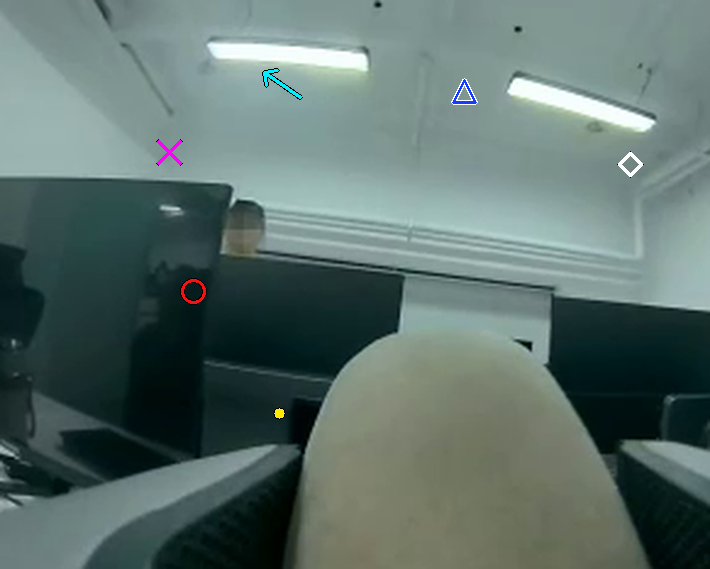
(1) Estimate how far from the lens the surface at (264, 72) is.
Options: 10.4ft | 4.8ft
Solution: 10.4ft
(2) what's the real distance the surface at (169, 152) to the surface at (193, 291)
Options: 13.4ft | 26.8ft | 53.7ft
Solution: 13.4ft
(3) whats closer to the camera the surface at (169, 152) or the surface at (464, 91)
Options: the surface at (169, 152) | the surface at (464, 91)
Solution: the surface at (464, 91)
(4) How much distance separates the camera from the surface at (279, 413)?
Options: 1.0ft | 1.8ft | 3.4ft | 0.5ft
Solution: 1.8ft
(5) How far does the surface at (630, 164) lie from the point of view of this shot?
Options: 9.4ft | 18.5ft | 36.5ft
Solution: 9.4ft
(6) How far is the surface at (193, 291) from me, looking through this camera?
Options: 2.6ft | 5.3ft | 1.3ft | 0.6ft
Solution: 1.3ft
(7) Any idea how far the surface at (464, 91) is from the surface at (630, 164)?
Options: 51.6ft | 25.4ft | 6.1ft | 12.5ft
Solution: 6.1ft
